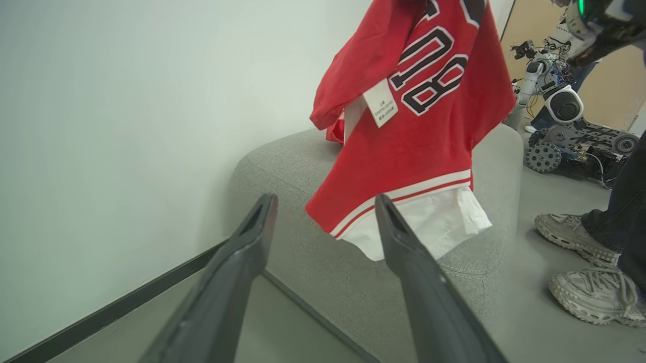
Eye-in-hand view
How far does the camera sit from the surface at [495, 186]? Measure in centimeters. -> 51.0
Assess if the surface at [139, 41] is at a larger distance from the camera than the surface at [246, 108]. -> no
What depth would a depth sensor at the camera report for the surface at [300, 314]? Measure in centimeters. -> 58.6
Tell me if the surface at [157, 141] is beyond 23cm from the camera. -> yes
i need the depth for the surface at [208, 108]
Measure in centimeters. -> 49.4
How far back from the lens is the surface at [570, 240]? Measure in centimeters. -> 85.9
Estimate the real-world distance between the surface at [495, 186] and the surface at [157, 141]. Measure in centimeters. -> 68.3
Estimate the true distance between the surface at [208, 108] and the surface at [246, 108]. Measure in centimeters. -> 9.3
